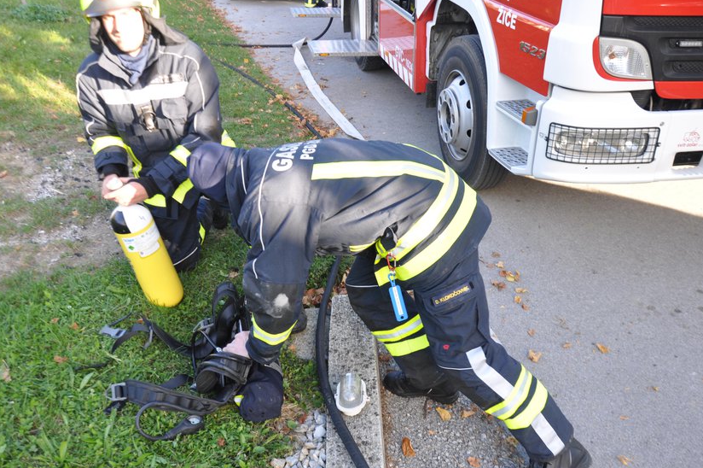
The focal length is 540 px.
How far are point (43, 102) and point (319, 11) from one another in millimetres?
4745

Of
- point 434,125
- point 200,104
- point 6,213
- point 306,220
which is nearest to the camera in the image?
point 306,220

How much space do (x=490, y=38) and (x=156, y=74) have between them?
2.18 metres

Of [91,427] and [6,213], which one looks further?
[6,213]

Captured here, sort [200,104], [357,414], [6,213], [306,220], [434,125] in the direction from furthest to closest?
[434,125]
[6,213]
[200,104]
[357,414]
[306,220]

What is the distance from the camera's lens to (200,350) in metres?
2.85

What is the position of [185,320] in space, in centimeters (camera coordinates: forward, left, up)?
(323, 99, -52)

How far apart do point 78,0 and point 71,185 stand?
787 centimetres

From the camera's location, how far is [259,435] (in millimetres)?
2458

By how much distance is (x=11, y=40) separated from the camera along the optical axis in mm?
7680

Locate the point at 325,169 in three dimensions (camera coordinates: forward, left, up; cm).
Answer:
(196, 9, 23)

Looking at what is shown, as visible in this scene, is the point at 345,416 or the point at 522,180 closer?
the point at 345,416

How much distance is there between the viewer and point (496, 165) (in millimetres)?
4161

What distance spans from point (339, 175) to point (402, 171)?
9.6 inches

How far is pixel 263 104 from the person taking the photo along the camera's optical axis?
6.30 metres

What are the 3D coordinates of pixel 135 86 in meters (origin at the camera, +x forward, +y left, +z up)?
(3.21, 1.27, 0.86)

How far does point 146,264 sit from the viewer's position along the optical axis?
10.4 ft

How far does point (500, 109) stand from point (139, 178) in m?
2.32

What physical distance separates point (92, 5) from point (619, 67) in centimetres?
281

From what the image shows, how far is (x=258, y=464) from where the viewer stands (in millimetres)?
2343

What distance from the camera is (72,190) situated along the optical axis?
15.0 feet

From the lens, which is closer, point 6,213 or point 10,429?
point 10,429

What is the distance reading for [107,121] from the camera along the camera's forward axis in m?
3.37
